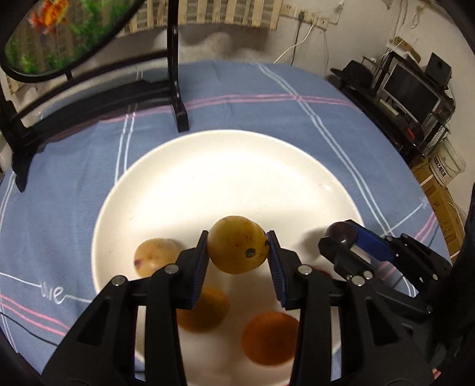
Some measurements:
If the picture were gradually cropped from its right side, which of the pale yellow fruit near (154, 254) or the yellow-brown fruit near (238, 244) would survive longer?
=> The pale yellow fruit.
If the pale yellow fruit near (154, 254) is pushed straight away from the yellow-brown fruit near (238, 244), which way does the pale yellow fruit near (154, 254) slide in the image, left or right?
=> Left.
